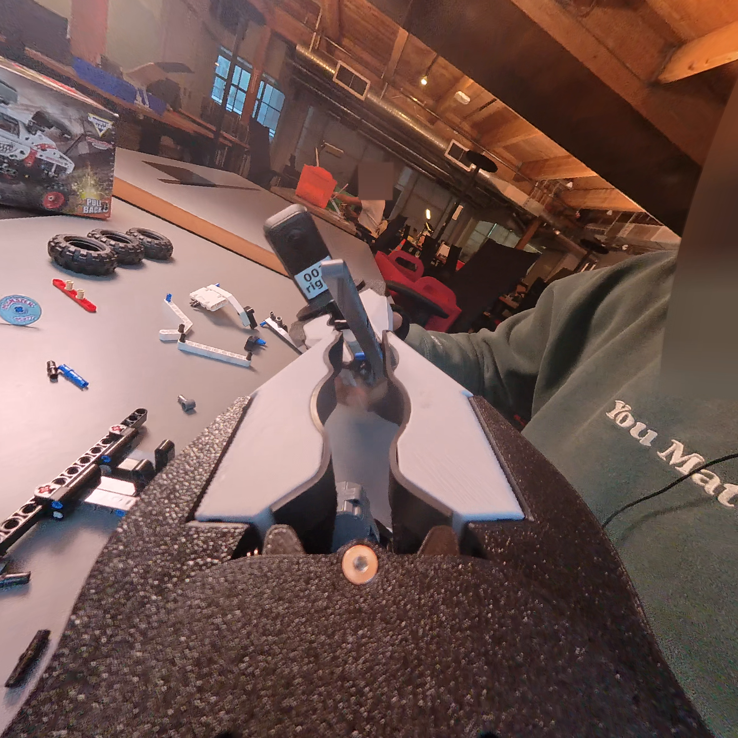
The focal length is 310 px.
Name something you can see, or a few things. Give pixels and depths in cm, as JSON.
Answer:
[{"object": "red strip", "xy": [73, 294], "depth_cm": 29.7}, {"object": "white bracket", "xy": [217, 301], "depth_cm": 37.6}, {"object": "long grey beam", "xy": [351, 307], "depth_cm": 12.2}, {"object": "black holed beam", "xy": [68, 475], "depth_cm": 16.5}, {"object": "grey table", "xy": [120, 359], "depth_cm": 26.4}, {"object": "blue disc", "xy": [18, 310], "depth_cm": 24.2}]

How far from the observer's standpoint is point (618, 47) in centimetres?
291.8

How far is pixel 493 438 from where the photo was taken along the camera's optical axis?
8.2cm

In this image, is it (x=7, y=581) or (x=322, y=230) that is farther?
(x=322, y=230)

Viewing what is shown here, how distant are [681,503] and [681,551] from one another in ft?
0.09

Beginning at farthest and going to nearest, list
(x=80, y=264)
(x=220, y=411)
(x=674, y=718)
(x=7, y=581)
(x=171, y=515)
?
(x=80, y=264) → (x=220, y=411) → (x=7, y=581) → (x=171, y=515) → (x=674, y=718)

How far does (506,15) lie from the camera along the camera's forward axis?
9.554 ft

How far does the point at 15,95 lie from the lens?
33.3cm

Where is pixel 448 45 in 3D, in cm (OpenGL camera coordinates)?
(82.2, 335.5, -320.8)

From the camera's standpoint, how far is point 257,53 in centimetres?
424.1

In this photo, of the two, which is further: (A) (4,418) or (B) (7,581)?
(A) (4,418)

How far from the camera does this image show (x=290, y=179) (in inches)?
156.75

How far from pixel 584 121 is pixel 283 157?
4008mm

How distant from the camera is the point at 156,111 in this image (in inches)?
108.62

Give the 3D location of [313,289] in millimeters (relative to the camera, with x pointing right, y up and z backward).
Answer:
(-56, 80, -312)

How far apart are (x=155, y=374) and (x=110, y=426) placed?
6.7 centimetres

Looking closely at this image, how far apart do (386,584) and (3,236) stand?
506mm

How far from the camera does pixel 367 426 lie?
13.86 inches
